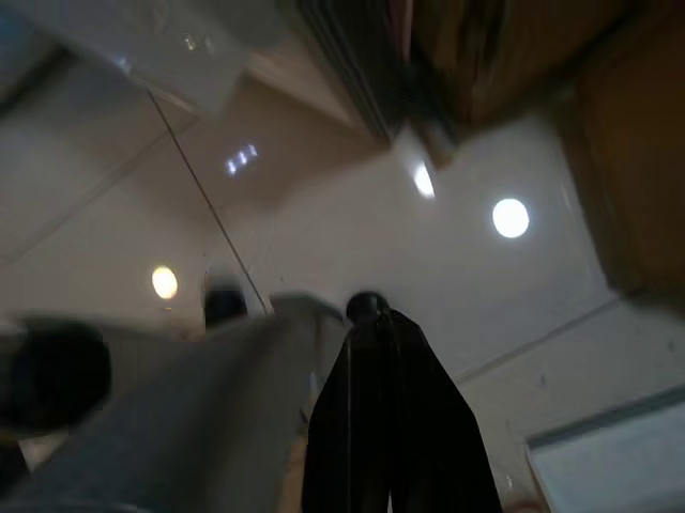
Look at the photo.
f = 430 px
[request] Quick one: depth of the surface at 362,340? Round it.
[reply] It's 9 cm away.
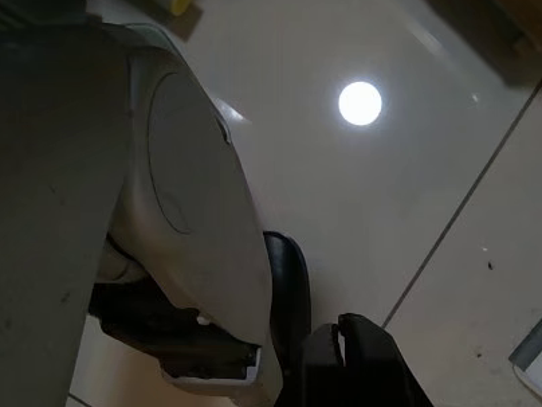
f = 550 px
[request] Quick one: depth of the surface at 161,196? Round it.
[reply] It's 17 cm away.
